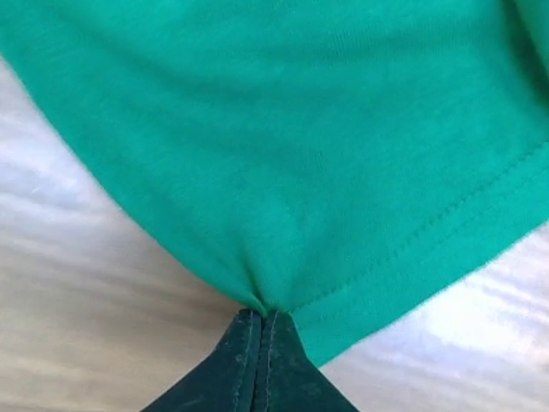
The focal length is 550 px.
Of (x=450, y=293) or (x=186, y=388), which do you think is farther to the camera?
(x=450, y=293)

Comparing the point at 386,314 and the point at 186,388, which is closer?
the point at 186,388

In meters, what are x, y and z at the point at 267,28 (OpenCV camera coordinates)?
(-0.002, -0.042, 0.136)

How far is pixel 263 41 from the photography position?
137 mm

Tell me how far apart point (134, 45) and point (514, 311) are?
0.13 meters

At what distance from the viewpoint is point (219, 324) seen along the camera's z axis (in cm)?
15.4

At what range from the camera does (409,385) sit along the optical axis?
6.59 inches

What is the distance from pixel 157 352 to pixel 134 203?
0.145ft

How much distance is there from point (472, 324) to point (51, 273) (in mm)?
122

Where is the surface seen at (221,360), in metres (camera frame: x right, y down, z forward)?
(-0.010, 0.030, 0.104)

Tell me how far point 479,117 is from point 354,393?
0.09m

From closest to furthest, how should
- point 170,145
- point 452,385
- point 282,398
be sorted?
1. point 282,398
2. point 170,145
3. point 452,385

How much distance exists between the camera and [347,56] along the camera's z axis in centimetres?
14.0

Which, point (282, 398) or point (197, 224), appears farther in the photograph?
point (197, 224)

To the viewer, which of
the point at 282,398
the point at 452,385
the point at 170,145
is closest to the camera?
the point at 282,398

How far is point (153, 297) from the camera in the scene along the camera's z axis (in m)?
0.15

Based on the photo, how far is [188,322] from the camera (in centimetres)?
15.3

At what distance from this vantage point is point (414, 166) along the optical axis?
14.9 cm

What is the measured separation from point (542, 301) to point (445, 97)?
0.07 meters

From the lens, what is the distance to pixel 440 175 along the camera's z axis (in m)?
0.15

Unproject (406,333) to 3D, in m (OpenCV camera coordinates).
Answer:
(0.040, 0.039, 0.162)

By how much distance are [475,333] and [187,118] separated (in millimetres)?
106

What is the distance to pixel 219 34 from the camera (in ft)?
0.44
